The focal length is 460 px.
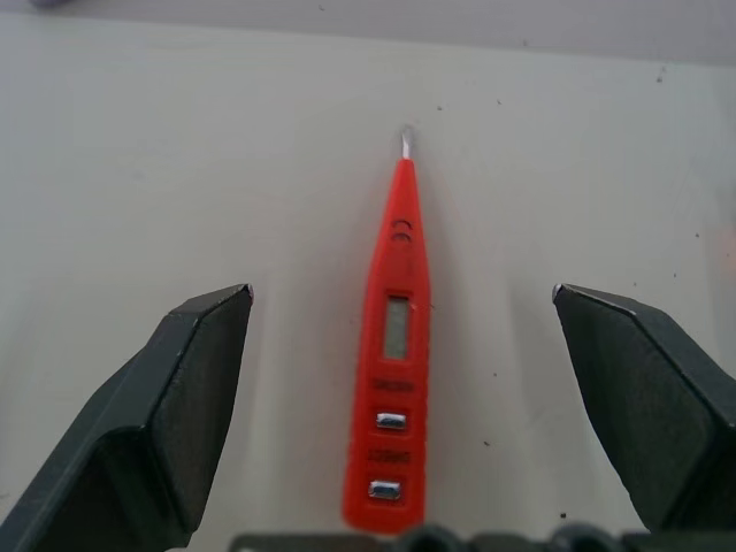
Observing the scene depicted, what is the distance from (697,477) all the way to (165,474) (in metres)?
0.073

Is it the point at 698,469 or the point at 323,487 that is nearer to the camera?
the point at 698,469

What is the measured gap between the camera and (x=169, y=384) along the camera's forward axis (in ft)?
0.208

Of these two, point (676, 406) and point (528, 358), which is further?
point (528, 358)

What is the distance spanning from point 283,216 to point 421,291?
4.7 cm

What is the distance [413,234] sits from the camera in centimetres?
11.6

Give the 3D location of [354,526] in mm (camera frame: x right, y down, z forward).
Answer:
(-2, 50, 91)

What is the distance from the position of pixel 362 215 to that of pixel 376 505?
7.7 cm

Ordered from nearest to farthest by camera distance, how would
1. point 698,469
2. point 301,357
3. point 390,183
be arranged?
point 698,469 < point 301,357 < point 390,183

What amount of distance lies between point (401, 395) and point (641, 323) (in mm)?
48

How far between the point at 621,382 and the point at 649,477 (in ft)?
0.050

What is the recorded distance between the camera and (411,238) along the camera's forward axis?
0.116m

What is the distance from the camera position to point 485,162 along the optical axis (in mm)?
148

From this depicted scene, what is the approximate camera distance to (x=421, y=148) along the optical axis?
0.484 feet

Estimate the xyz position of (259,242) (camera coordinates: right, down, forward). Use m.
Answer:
(-0.029, -0.010, 0.126)

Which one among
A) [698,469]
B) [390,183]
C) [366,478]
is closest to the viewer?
[698,469]

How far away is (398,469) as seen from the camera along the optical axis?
0.307ft

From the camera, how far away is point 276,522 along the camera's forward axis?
0.098 metres

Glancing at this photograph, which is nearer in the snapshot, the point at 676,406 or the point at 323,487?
the point at 676,406

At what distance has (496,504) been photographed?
0.103 meters

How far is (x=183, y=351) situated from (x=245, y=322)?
3.1 centimetres

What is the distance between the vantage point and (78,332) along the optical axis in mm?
112

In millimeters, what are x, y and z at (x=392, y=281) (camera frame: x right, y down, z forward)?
(6, 1, 109)
